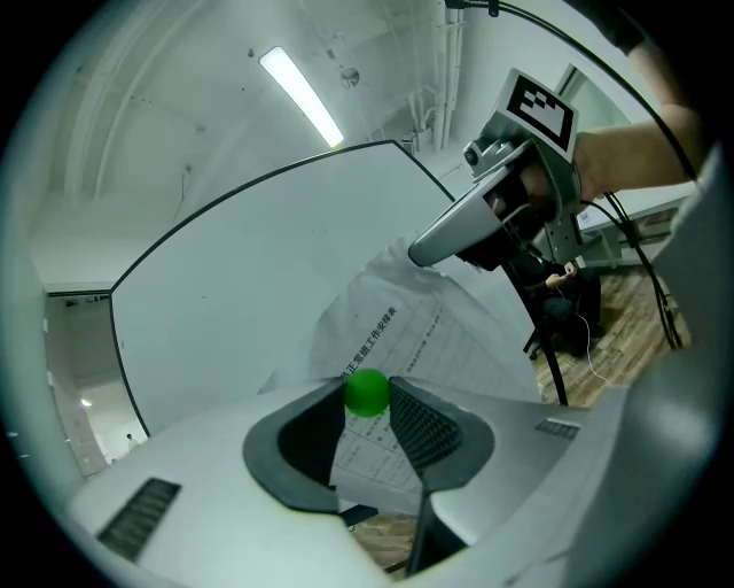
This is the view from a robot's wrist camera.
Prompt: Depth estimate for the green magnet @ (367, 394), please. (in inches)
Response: Close to 4.2 inches.

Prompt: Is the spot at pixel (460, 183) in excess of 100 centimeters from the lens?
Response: yes

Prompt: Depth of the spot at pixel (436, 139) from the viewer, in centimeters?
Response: Approximately 229.4 centimeters.

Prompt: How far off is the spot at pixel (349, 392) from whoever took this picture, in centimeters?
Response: It's 10.8 centimeters away.

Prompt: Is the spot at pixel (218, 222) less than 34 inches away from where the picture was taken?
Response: yes

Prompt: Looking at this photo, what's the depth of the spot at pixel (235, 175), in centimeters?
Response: Looks like 176.6 centimeters.

